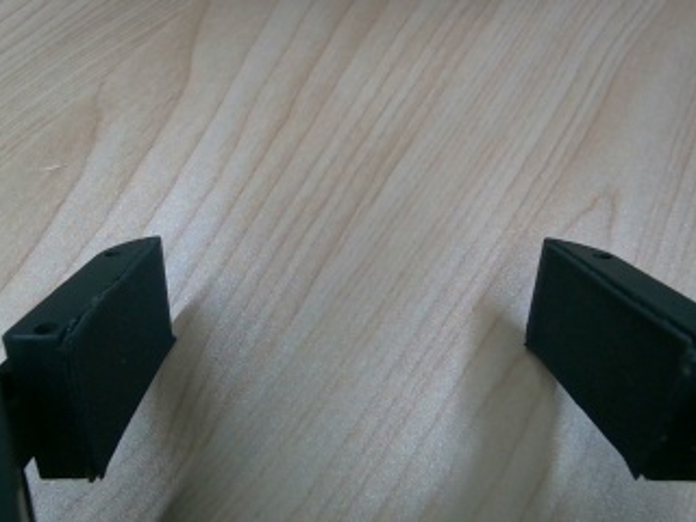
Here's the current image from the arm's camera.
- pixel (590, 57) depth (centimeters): 14.8
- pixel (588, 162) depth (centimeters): 12.9
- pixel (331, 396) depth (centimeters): 9.7
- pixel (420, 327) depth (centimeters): 10.5
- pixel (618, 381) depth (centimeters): 7.4
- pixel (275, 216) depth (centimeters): 11.5
